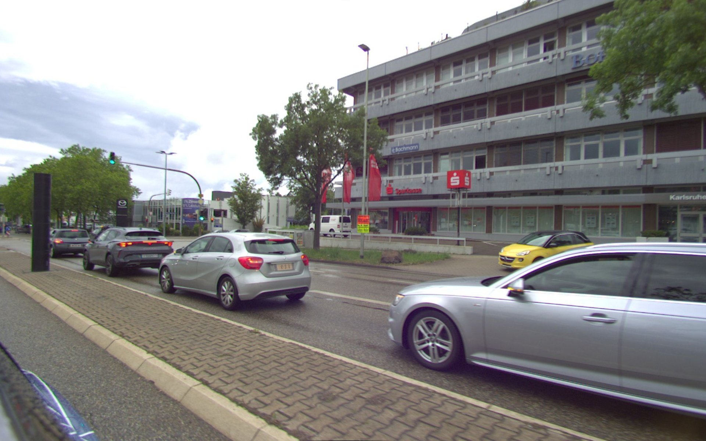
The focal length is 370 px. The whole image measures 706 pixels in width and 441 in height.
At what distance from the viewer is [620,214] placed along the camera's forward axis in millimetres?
23922

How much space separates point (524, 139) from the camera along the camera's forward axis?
27.8 metres

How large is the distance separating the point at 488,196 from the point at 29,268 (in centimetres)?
2849

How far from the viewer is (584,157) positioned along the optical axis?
1174 inches

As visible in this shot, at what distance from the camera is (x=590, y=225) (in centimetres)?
2516

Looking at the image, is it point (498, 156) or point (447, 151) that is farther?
point (447, 151)

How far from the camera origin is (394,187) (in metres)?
34.6

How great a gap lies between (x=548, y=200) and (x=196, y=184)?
1056 inches

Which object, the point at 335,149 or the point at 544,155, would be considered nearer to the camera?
the point at 335,149

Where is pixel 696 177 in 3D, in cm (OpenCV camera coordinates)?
(1945, -225, 2046)

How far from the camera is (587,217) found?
1009 inches

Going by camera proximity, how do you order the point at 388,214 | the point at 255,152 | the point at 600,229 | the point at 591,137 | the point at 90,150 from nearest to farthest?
the point at 255,152 → the point at 600,229 → the point at 591,137 → the point at 388,214 → the point at 90,150

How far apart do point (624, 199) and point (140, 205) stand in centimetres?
8192

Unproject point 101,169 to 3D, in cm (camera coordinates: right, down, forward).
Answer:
(-4618, -907, 6885)

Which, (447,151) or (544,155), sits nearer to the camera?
(544,155)

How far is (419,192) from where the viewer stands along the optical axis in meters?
32.7

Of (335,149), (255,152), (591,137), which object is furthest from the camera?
(591,137)

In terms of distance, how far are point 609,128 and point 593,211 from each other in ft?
17.9

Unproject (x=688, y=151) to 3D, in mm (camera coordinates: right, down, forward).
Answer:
(19217, -3718, 20678)

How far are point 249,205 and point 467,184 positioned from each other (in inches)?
2009

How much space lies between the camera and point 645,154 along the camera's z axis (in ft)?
75.7

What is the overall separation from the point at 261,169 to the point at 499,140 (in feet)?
59.8

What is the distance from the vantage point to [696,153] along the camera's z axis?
20503 mm
